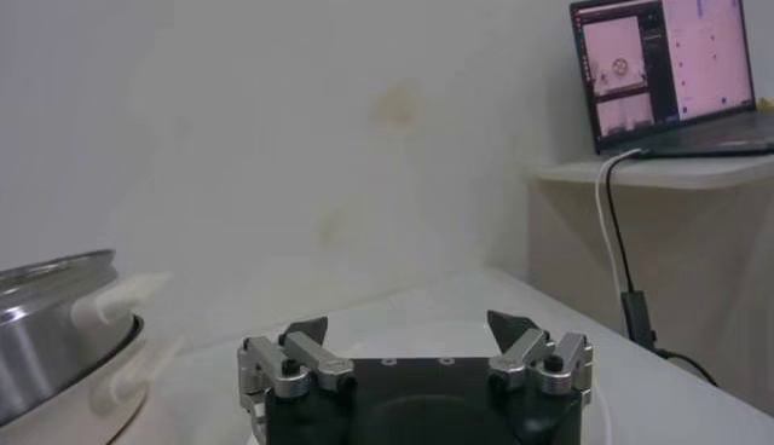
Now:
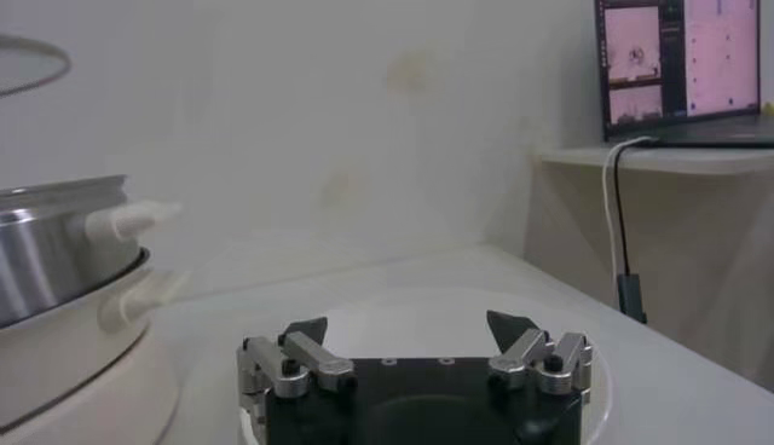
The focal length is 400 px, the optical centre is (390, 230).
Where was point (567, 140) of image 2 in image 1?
[562, 154]
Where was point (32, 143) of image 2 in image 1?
[35, 213]
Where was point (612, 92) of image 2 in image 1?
[599, 105]
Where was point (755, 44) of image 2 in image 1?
[741, 41]
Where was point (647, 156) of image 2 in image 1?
[638, 172]
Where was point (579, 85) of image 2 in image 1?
[567, 99]
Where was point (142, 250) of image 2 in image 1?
[135, 320]
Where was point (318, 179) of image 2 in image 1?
[314, 220]
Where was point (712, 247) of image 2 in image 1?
[724, 247]
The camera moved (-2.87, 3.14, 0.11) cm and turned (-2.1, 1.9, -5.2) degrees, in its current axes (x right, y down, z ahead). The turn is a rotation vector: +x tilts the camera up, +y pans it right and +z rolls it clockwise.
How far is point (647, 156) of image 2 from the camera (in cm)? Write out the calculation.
Same point in image 1: (638, 172)
Lens distortion: small
Corrected for the turn = (638, 172) rotated by (2.1, -1.9, 5.2) degrees = (626, 180)
Disparity in y = 180 - 156 = 24 px
Pixels from centre = 180 - 230 = -50 px
Depth = (focal length × move down - pixels from centre × move ahead) / disparity = (400 × 3.14 - (-50) × 0.11) / 24 = (1256 - (-5.5)) / 24 = 1261.5 / 24 = 52.6 cm
